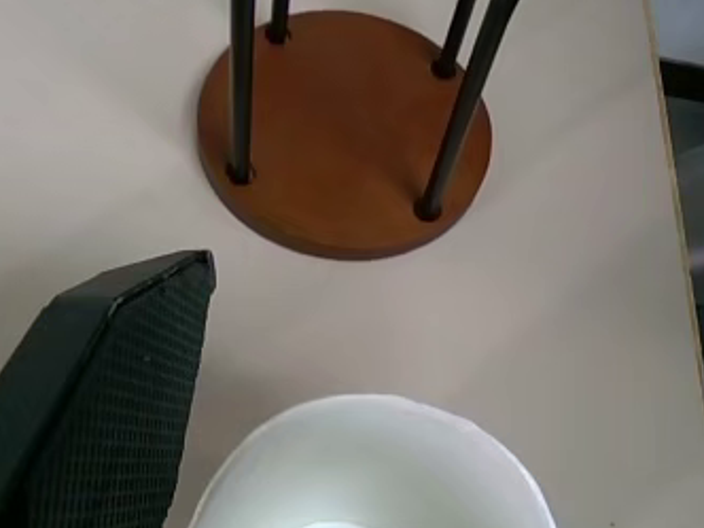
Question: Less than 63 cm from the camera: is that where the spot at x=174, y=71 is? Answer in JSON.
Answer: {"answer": true}

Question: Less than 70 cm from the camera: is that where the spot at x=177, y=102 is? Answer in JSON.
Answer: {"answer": true}

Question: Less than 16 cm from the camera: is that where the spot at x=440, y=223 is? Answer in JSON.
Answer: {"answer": false}

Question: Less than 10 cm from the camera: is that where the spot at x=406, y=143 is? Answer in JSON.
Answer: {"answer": false}

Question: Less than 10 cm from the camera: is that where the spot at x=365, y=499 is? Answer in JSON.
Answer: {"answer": false}

